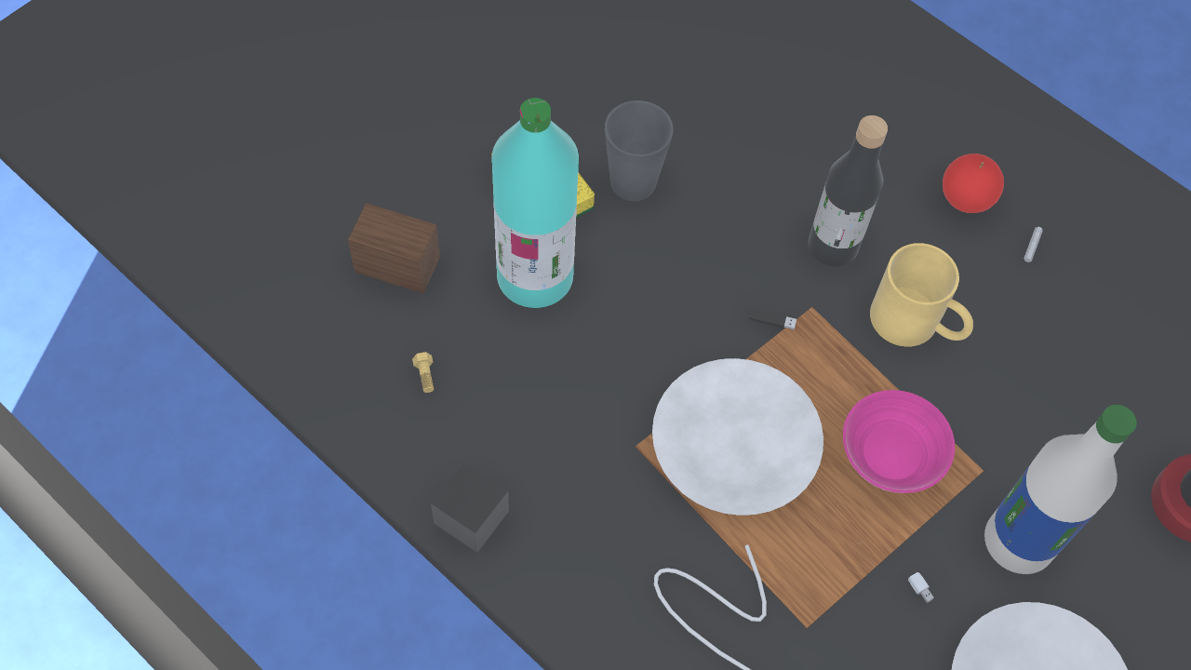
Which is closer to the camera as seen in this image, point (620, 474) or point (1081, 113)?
point (620, 474)

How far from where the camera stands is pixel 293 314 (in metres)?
1.657

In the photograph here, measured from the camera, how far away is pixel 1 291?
263.2 cm

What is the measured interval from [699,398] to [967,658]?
1.275ft

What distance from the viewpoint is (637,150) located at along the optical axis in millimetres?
1748

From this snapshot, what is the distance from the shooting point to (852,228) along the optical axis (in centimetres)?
164.2

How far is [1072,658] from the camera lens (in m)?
1.497

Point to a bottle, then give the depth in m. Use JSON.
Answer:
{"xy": [849, 197], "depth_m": 1.591}

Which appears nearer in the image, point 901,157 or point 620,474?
point 620,474

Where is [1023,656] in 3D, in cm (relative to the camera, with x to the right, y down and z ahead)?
(43.5, 32.7, 149.7)

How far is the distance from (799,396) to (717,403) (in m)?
0.090

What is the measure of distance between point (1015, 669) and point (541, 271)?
643 millimetres

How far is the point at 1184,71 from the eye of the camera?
9.747ft

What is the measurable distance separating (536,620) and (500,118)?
632mm

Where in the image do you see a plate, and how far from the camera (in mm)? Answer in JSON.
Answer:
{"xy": [738, 436], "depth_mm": 1599}

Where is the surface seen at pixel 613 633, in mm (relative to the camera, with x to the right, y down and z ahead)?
(18, 303, 1497)

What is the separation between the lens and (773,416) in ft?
5.291

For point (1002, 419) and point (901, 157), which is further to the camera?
point (901, 157)

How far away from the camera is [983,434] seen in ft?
5.310
